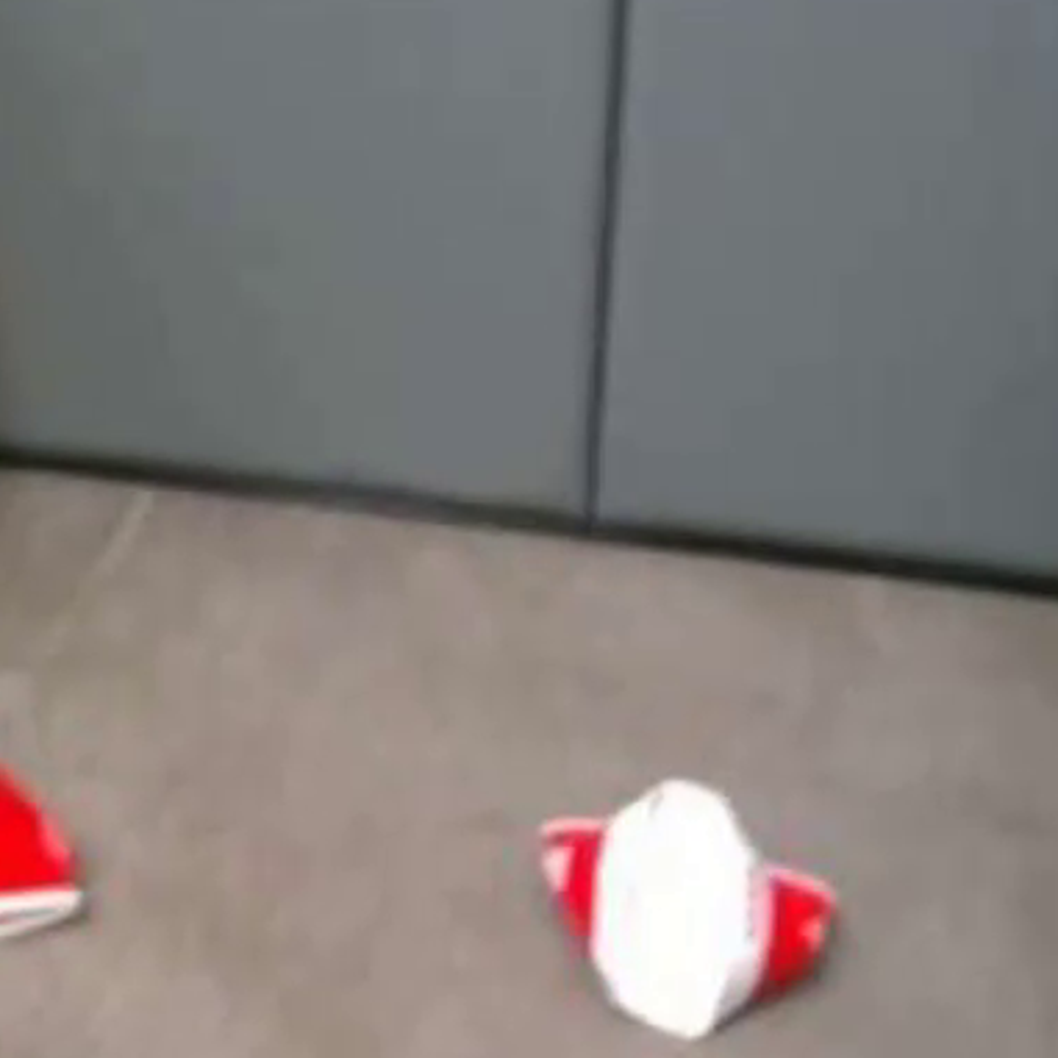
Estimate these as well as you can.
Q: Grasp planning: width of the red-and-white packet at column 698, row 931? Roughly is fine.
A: Approximately 9 cm
